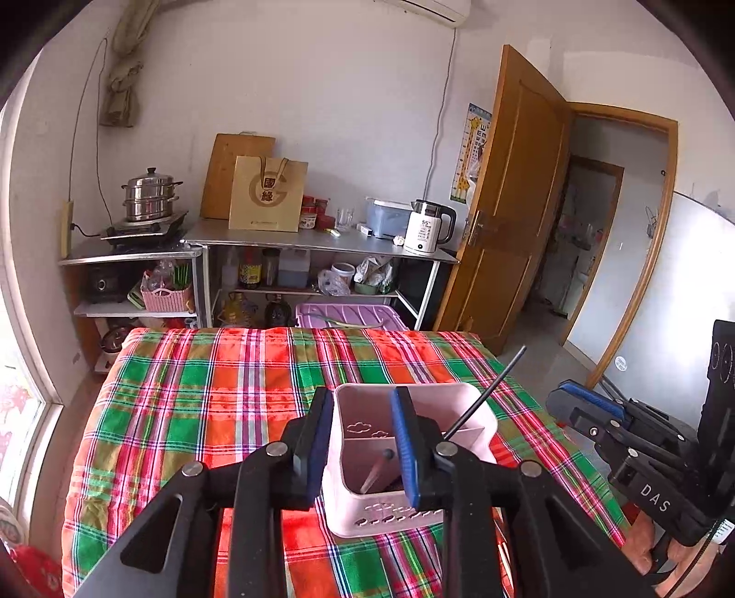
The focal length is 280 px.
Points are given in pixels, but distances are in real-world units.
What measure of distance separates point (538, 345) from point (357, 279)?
1983 mm

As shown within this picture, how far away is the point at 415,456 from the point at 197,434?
0.33 meters

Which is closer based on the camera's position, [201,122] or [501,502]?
[501,502]

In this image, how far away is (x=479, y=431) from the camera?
24.7cm

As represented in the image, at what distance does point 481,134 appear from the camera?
1407 millimetres

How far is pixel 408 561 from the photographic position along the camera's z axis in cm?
21.2

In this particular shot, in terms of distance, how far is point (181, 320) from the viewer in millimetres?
1107

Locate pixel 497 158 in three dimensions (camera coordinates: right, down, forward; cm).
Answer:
(63.6, -77.9, 107.2)

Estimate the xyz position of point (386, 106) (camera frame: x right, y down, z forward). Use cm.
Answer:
(11.8, -115.9, 119.3)

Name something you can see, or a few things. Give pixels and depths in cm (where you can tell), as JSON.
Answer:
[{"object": "pink utensil caddy", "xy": [466, 445]}, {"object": "plaid-covered desk", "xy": [193, 414], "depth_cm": 31.7}, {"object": "black chopstick", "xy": [481, 400]}]

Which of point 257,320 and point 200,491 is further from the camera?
point 257,320

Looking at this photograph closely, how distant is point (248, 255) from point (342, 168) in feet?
2.17

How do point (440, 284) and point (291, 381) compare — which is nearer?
point (291, 381)

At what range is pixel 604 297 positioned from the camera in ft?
6.47

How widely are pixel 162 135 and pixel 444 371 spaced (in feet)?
5.24

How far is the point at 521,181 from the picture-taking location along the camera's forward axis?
1197 mm

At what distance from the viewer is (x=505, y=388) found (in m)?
0.50

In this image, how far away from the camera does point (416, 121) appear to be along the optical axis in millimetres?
1277
